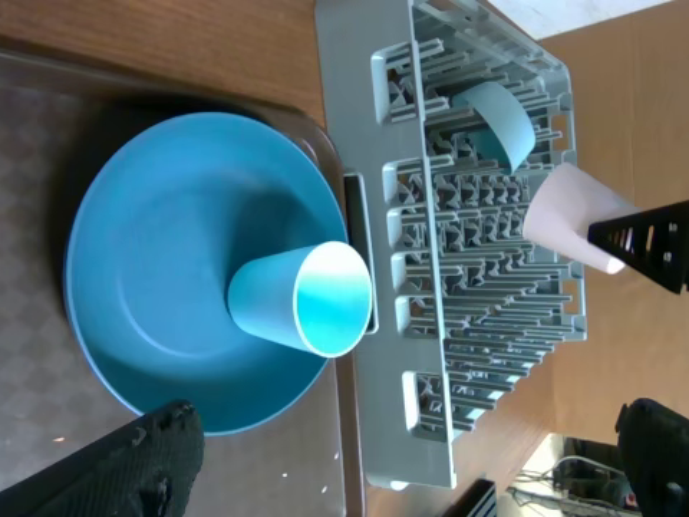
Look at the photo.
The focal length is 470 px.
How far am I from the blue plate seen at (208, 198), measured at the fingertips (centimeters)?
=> 28.4 centimeters
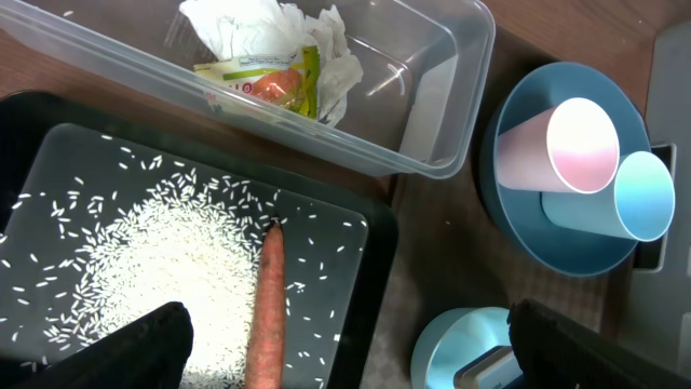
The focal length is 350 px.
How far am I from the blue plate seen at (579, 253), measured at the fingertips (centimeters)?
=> 33.9 centimeters
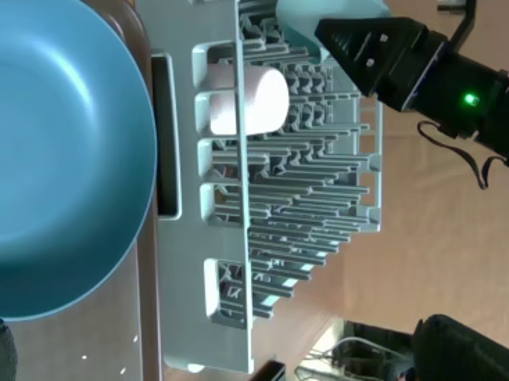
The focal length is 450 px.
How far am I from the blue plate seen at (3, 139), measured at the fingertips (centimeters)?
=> 25.5 centimeters
